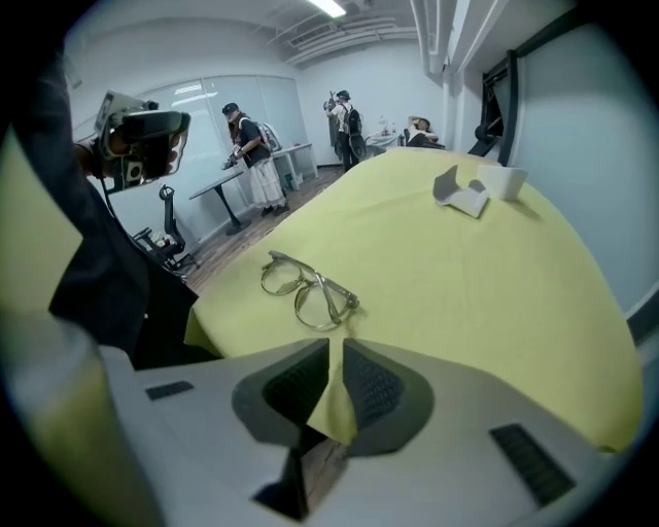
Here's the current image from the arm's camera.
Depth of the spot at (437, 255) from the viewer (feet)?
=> 0.6 feet.
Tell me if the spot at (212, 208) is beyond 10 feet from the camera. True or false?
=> False.
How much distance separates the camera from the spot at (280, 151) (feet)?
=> 6.9 feet.
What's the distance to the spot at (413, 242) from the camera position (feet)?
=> 0.7 feet.
